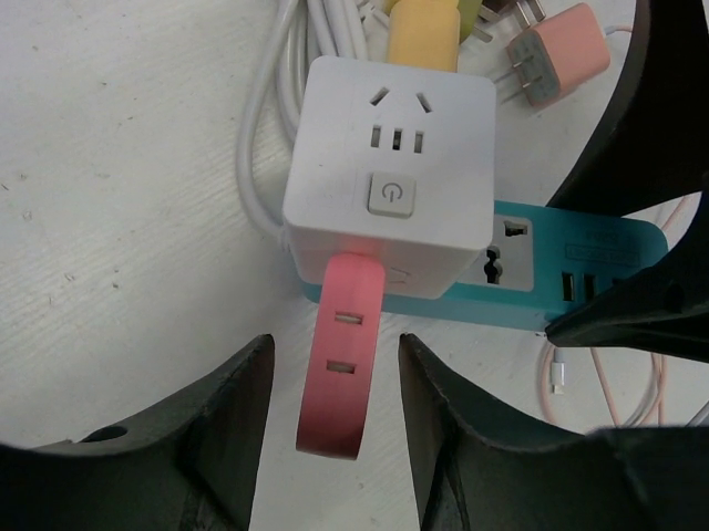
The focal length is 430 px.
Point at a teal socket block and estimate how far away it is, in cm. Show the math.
Position in the image: (525, 282)
Edge pixels: (518, 329), (534, 206)
Apparent size = √((534 - 518)² + (329 - 206)²) = 124 px
Actual size ≈ 5.4 cm
Depth = focal length × actual size / apparent size = 430 × 5.4 / 124 = 18.7 cm
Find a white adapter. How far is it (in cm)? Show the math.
Position in the image: (390, 181)
Edge pixels: (292, 166), (491, 192)
Apparent size = √((491 - 292)² + (192 - 166)²) = 201 px
Actual size ≈ 5.5 cm
Depth = focal length × actual size / apparent size = 430 × 5.5 / 201 = 11.8 cm
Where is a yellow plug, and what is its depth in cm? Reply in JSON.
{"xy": [424, 27], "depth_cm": 14.9}
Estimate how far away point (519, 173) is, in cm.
26.1
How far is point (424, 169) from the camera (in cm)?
11.8
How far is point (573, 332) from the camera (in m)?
0.170
